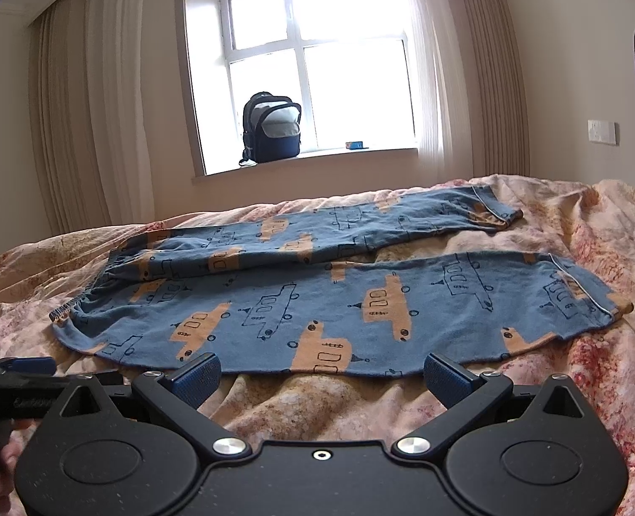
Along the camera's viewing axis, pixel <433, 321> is 21.3 cm out.
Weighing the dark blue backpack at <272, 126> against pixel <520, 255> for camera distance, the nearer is pixel <520, 255>.
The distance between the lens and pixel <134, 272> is 36.1 cm.
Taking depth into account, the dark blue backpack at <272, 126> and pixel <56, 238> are 143.0 cm apart.
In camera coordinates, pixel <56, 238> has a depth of 54.3 cm.
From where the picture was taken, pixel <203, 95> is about 175.1 cm away.
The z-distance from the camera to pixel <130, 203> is 168.1 cm.
